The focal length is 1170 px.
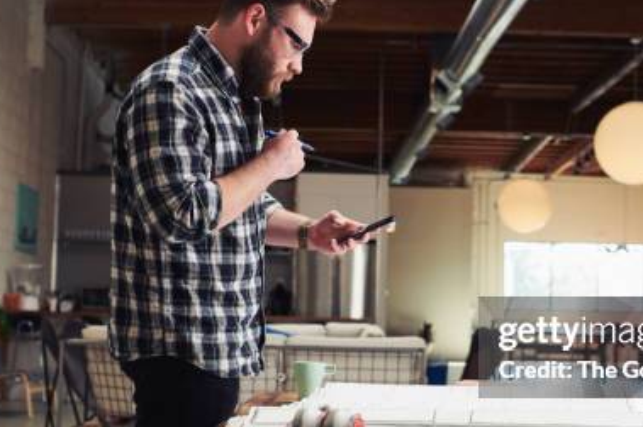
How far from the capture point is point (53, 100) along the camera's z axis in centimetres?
1133

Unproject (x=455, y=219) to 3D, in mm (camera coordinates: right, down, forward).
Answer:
(2385, 105, 20667)

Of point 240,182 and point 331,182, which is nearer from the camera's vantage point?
point 240,182

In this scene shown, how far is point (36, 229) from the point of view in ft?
36.1

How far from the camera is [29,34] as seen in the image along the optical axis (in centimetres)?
1014

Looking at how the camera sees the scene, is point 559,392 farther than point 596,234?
No

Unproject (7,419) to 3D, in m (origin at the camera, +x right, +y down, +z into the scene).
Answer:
(-2.27, 1.50, 8.57)

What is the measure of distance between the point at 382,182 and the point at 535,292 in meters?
9.09

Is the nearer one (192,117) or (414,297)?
(192,117)

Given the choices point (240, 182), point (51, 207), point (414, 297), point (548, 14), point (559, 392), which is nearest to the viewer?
point (240, 182)

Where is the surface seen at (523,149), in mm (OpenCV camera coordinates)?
(3116, -984, 17890)

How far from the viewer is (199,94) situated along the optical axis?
1686 millimetres

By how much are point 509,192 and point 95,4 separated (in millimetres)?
5945

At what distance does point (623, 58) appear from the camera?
1186 centimetres

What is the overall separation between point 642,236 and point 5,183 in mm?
13895

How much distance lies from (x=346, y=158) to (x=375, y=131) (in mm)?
3538

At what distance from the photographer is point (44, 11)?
1024 centimetres

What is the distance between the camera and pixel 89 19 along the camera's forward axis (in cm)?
1018

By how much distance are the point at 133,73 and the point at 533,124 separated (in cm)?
499

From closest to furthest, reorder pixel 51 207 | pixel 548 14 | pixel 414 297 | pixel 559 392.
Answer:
pixel 559 392 < pixel 548 14 < pixel 51 207 < pixel 414 297

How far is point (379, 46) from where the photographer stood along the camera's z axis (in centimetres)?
1202

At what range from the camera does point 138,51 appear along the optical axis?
12.7 m

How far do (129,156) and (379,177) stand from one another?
37.9 ft
